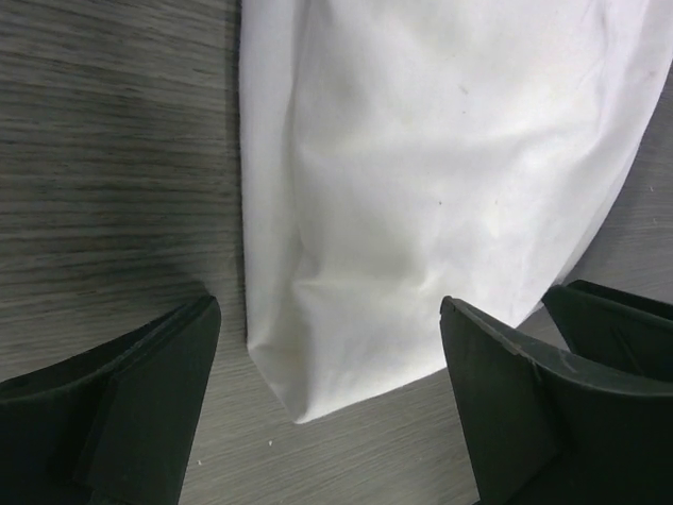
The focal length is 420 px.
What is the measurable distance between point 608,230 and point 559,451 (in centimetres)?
30.2

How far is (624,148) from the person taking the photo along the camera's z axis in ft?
0.662

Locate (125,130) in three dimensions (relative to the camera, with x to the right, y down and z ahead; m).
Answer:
(-0.059, -0.034, 0.116)

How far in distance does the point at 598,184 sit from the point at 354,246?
135 mm

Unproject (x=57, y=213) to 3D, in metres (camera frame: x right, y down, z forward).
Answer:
(-0.077, -0.011, 0.115)

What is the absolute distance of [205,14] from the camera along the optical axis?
11.5cm

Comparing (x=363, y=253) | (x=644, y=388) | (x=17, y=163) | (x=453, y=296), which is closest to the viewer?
(x=644, y=388)

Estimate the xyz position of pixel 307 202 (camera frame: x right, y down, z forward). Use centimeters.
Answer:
(-1.0, -1.7, 14.0)

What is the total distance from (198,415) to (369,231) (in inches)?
3.23

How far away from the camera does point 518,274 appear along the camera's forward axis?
0.196 meters

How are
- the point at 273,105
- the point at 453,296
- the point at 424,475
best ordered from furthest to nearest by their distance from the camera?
1. the point at 424,475
2. the point at 453,296
3. the point at 273,105

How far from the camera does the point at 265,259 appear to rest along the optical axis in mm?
149

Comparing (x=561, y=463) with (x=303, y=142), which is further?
(x=303, y=142)

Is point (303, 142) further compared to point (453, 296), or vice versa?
point (453, 296)

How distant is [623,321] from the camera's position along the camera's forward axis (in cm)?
20.7

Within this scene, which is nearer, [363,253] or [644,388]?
[644,388]

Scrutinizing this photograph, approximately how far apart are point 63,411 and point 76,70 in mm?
85

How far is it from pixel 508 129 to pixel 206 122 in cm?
11.5

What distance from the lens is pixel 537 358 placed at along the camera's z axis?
0.286ft

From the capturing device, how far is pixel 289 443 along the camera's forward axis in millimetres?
210

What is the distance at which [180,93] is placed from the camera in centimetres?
11.9

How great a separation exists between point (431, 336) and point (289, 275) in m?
0.063

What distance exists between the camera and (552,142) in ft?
0.588
